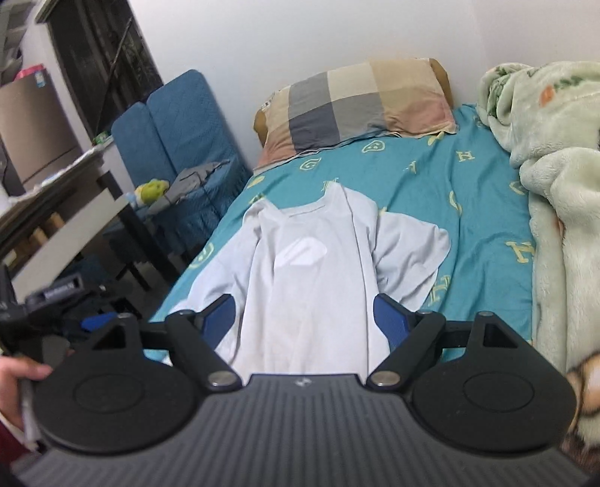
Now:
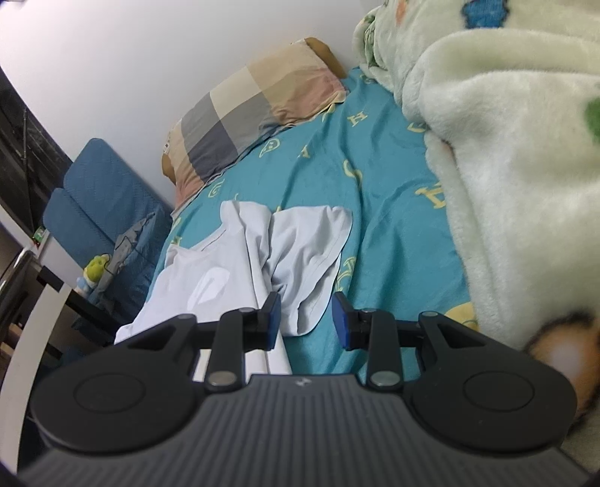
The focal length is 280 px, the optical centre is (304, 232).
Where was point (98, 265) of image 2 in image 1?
[156, 188]
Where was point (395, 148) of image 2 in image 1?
[496, 198]
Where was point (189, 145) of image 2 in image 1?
[293, 113]
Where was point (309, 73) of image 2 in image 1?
[426, 94]
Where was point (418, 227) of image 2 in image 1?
[502, 272]
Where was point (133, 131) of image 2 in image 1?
[236, 78]
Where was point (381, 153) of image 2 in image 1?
[483, 197]
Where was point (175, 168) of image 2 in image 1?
[270, 129]
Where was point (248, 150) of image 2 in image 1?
[350, 141]
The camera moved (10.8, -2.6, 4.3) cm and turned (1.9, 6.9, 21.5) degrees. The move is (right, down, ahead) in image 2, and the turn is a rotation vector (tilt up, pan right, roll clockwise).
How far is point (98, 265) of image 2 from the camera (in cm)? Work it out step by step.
Match in image 1: (156, 188)
Lens distortion: too large to triangulate
Estimated depth ≈ 104.1 cm
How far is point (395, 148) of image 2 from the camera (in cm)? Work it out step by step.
Match in image 1: (496, 198)
Lens distortion: too large to triangulate
Estimated depth ≈ 41.7 cm
